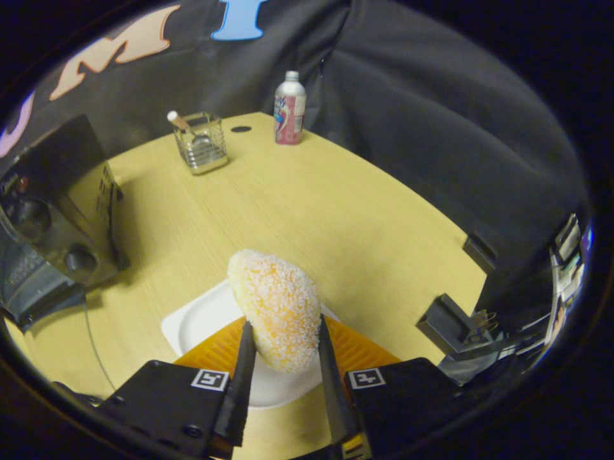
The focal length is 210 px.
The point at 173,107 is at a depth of 40.0 cm.
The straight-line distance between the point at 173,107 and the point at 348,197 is 56.3 cm.
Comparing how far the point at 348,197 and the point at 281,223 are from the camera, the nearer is the point at 281,223.
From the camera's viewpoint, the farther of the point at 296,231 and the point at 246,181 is the point at 246,181.
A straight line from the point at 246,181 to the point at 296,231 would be 12.7 cm long.
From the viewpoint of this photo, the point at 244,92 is 50.5 cm away.
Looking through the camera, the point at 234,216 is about 24.8 cm away.
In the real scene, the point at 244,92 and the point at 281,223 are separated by 58.2 cm, point to point.
